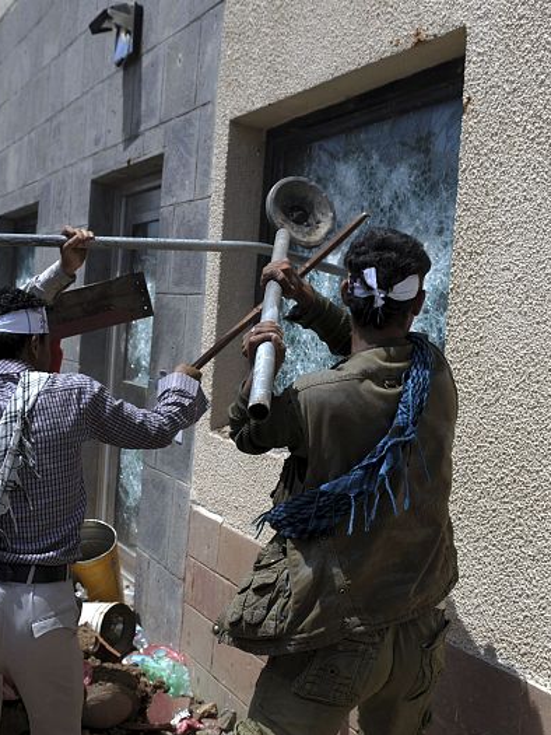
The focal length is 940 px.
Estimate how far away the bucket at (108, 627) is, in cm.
456.6
